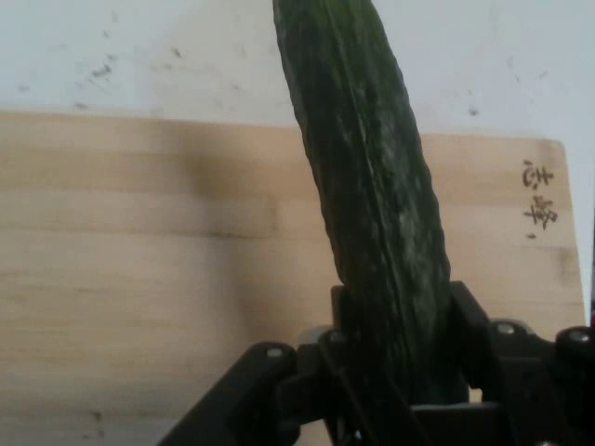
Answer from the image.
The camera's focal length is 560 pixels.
**Find the bumpy green cucumber and give the pixel.**
x=372, y=203

